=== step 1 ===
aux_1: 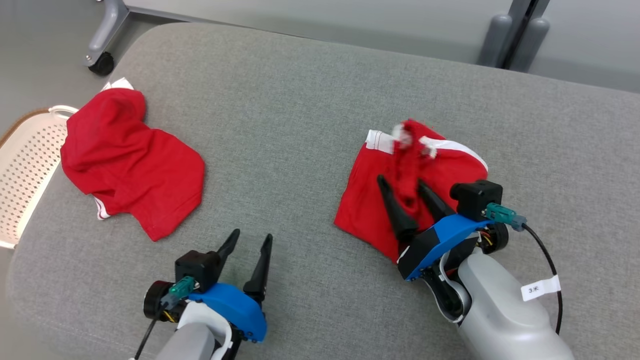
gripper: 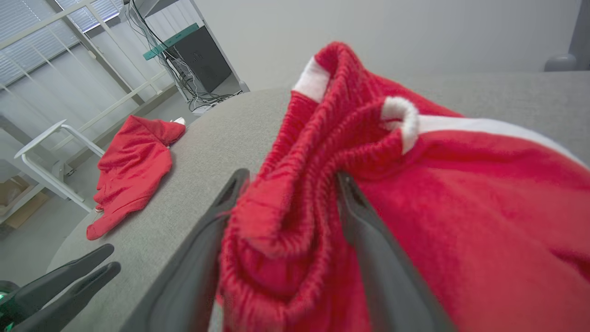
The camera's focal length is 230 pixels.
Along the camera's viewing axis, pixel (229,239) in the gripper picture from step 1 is 3in out.
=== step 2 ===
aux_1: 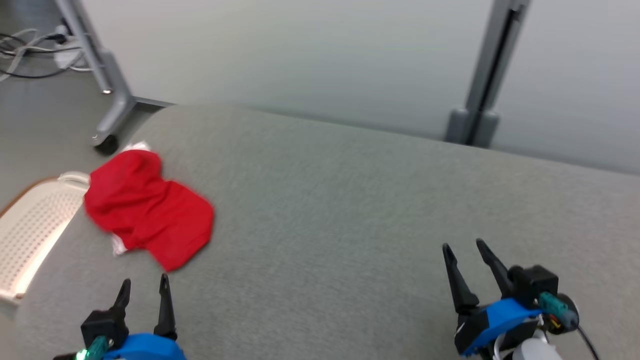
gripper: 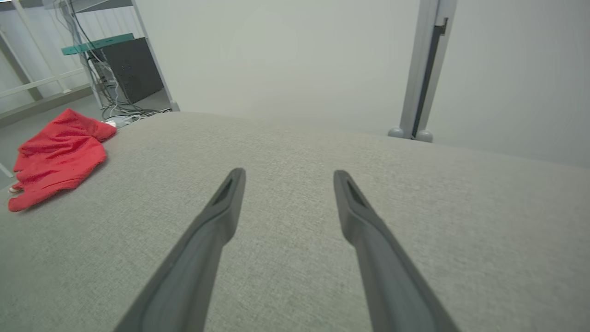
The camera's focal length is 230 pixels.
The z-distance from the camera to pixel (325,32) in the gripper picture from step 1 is 23in.
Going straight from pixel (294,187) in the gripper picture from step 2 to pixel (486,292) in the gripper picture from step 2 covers 7in.
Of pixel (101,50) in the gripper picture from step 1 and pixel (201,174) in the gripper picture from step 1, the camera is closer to pixel (201,174) in the gripper picture from step 1.
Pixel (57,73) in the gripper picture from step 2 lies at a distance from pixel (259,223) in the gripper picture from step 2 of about 109in.
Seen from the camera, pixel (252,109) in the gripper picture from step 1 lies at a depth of 15in.
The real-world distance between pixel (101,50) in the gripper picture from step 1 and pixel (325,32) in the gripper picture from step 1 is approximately 93in.
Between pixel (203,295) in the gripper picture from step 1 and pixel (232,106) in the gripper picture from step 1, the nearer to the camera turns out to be pixel (203,295) in the gripper picture from step 1.
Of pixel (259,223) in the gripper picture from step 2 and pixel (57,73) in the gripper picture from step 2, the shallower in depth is pixel (259,223) in the gripper picture from step 2.
